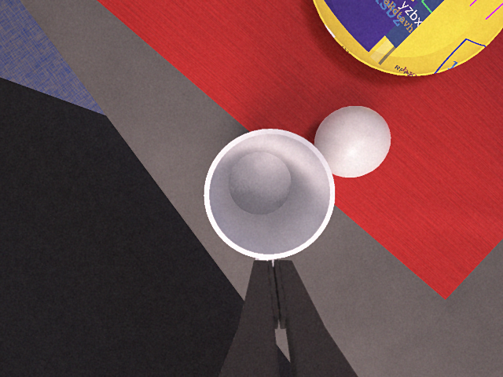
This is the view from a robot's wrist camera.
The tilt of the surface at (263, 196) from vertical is 90 deg.
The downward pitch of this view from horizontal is 84 deg.
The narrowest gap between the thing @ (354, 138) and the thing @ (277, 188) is 1.8 centimeters.
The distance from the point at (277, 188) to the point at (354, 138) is 8.0 centimeters.
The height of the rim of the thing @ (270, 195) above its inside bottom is 8.7 centimeters.
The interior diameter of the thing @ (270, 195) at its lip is 6.7 centimeters.
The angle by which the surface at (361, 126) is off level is 21 deg.
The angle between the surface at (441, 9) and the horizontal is 0 deg.
